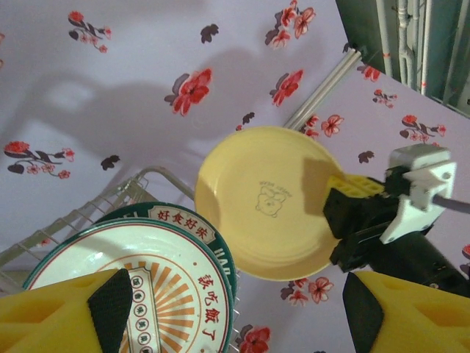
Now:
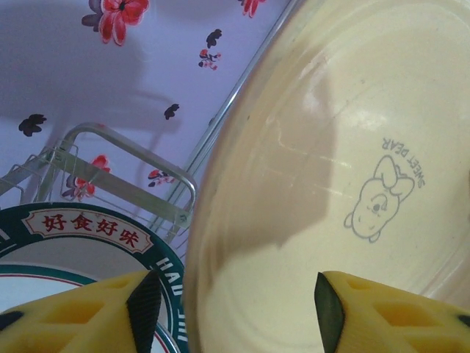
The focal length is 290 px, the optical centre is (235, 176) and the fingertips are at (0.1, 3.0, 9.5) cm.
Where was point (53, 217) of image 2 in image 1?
[164, 211]
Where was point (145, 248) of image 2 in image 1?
[209, 240]
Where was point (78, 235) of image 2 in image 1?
[173, 226]
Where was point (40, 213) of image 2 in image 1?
[158, 208]
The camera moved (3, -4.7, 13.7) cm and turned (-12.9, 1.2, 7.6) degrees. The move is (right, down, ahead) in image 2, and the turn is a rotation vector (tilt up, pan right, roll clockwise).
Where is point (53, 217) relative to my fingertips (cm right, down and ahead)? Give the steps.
Match in image 1: (164, 211)
Lens distortion: small
With the camera's turn undone = (164, 211) rotated by (12.9, -1.2, -7.6) degrees = (159, 155)
Disparity in x = 159 - 53 = 106 px
Pixels from centre = 159 - 235 = -76 px
Depth = (focal length × move right - pixels from centre × move ahead) / disparity = (290 × 3 - (-76) × 13.7) / 106 = (870 - (-1041.2)) / 106 = 1911.2 / 106 = 18.0 cm
Right of the camera = (x - centre x) × depth / focal length = (53 - 235) × 18.0 / 290 = -11.3 cm
Down from the camera = (y - centre y) × depth / focal length = (217 - 176) × 18.0 / 290 = 2.5 cm
From the fingertips = (right, down, depth) - fingertips = (-11.3, 2.5, 18.0) - (0.1, 3.0, 9.5) = (-11.4, -0.5, 8.5) cm
Between the fingers? no
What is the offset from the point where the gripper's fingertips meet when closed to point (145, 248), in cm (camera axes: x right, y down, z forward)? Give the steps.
Match in image 1: (209, 240)
Lens distortion: small
With the camera's turn undone = (209, 240) rotated by (12.9, -1.2, -7.6) degrees = (208, 177)
Disparity in y = 177 - 248 = -71 px
Pixels from centre = 177 - 176 = 1 px
Depth = (focal length × move down - pixels from centre × move ahead) / disparity = (290 × (-4.7) - 1 × 13.7) / (-71) = (-1363 - 13.7) / (-71) = -1376.7 / (-71) = 19.4 cm
Right of the camera = (x - centre x) × depth / focal length = (145 - 235) × 19.4 / 290 = -6.0 cm
Down from the camera = (y - centre y) × depth / focal length = (248 - 176) × 19.4 / 290 = 4.8 cm
From the fingertips = (right, down, depth) - fingertips = (-6.0, 4.8, 19.4) - (0.1, 3.0, 9.5) = (-6.1, 1.8, 9.9) cm
Between the fingers? no
